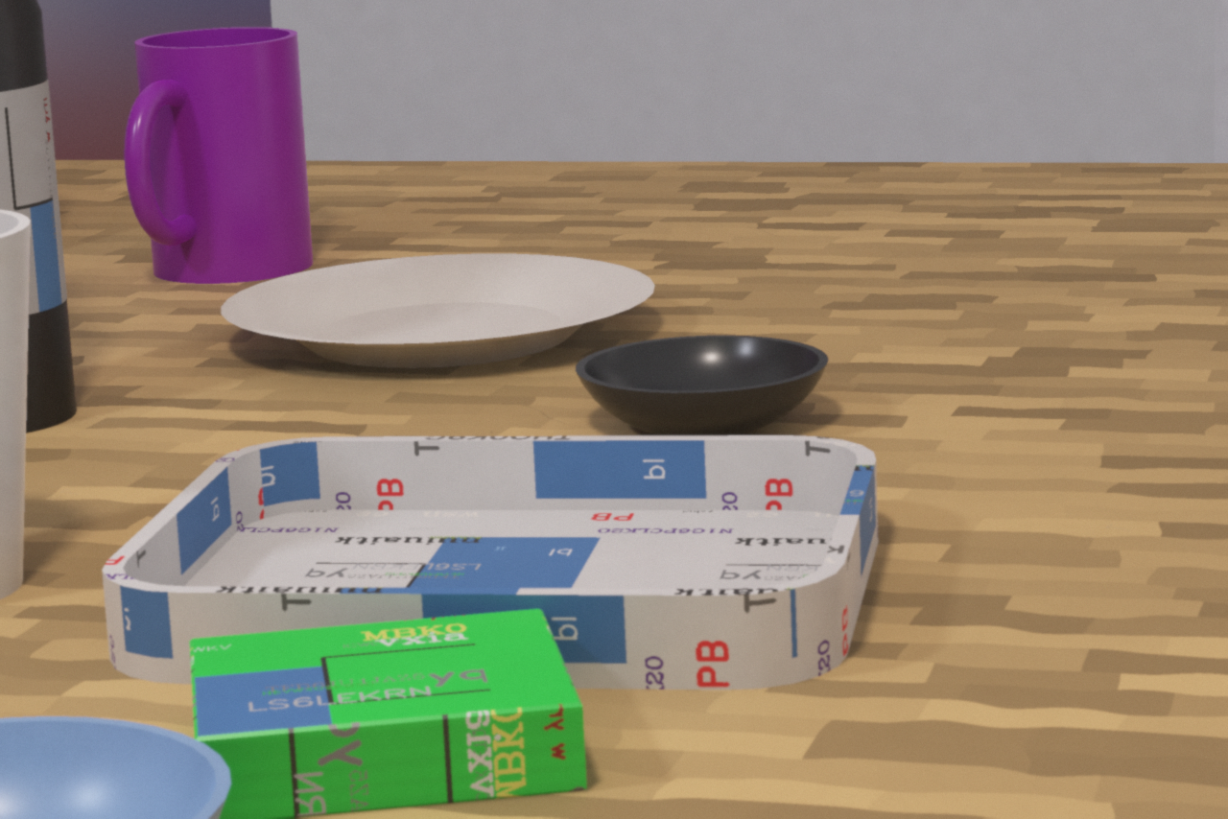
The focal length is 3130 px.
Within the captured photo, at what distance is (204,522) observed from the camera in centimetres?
87.9

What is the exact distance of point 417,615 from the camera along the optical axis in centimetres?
77.2

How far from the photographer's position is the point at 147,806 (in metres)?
0.667

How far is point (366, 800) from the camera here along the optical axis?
0.694 m

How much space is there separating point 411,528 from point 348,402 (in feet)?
0.579

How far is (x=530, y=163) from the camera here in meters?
1.552

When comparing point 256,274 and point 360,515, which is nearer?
point 360,515

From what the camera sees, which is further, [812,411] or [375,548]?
[812,411]

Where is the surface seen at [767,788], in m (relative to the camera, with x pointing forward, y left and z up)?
(0.698, -0.034, -0.084)

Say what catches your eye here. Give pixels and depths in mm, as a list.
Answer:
- tray [519,541]: 888 mm
- bowl [702,373]: 1049 mm

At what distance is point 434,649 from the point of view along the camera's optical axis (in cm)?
73.7

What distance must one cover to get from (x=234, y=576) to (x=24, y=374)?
3.16 inches

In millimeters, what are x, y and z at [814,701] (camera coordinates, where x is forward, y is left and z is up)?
(753, -48, -70)

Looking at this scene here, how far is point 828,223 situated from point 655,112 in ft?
3.133

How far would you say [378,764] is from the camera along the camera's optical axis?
27.25 inches

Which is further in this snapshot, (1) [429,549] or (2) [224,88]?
(2) [224,88]

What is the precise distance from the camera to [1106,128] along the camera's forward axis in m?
2.214

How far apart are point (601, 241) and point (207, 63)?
189 mm
